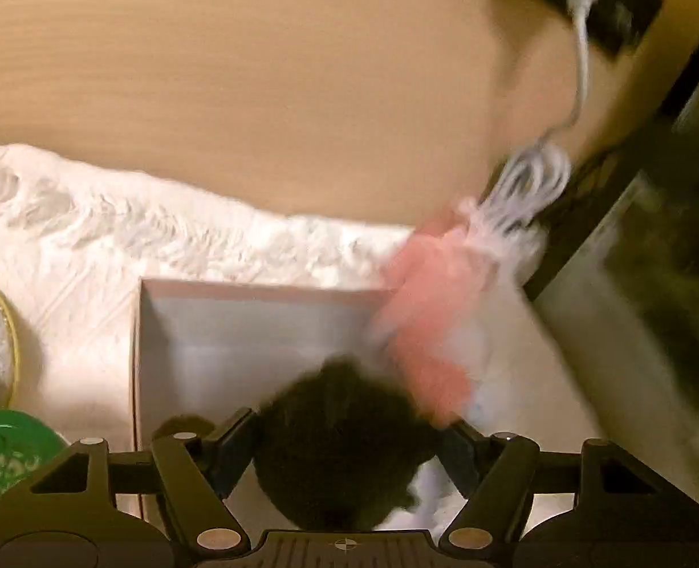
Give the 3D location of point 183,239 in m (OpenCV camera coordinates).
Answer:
(-0.109, -0.030, 0.266)

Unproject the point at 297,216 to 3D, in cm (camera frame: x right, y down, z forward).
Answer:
(-4.3, -5.5, 34.7)

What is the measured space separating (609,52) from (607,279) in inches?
8.10

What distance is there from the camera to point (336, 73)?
27.9 centimetres

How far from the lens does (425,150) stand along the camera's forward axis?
0.340 metres

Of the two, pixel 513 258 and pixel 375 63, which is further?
pixel 513 258

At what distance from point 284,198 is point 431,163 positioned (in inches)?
5.03

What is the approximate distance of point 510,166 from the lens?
13.67 inches

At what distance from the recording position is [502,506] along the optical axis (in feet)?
0.212

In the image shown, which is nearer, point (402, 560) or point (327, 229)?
point (402, 560)

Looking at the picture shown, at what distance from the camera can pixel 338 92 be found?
29.1cm

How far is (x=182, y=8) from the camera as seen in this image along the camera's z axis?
0.220 metres

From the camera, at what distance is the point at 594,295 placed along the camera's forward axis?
1.092ft

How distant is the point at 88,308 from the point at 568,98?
411 millimetres

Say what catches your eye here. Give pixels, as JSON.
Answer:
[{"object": "dark fuzzy ball", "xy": [337, 449]}, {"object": "open box", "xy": [229, 329]}]

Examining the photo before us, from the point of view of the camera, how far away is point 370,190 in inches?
14.08

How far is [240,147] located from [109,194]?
0.105m

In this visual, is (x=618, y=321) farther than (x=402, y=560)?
Yes
